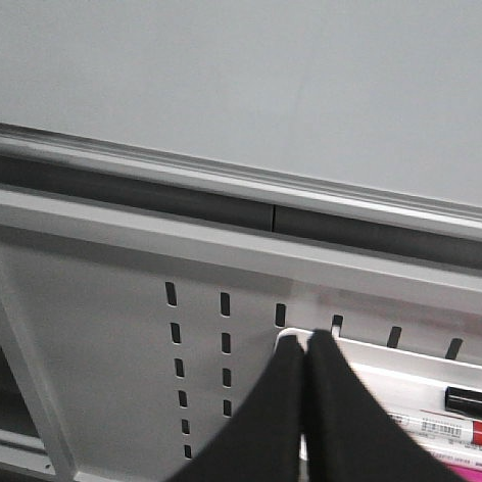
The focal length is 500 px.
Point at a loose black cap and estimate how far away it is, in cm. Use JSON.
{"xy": [473, 401], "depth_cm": 33.6}
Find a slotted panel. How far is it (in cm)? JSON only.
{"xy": [101, 307], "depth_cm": 38.1}
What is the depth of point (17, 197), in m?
0.322
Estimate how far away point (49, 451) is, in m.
0.517
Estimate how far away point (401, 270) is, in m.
0.302
